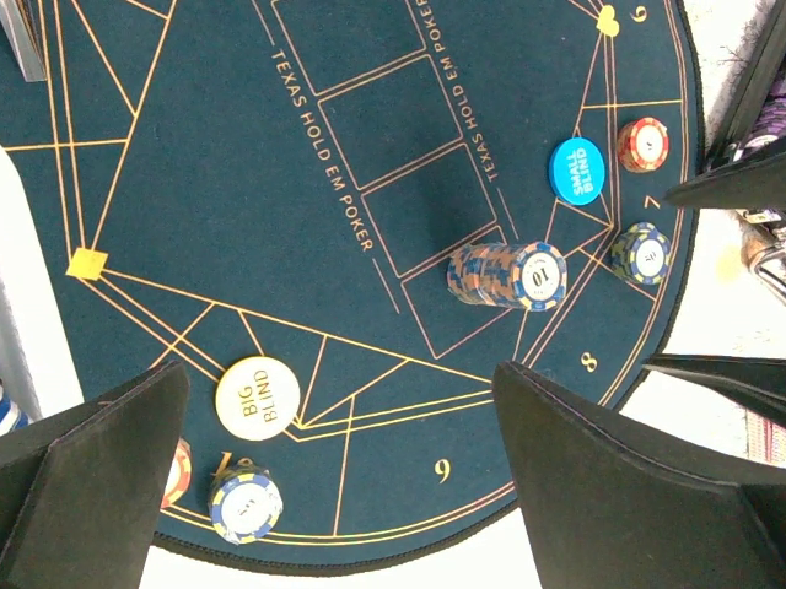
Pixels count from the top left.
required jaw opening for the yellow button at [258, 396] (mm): 51
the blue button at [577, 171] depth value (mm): 395
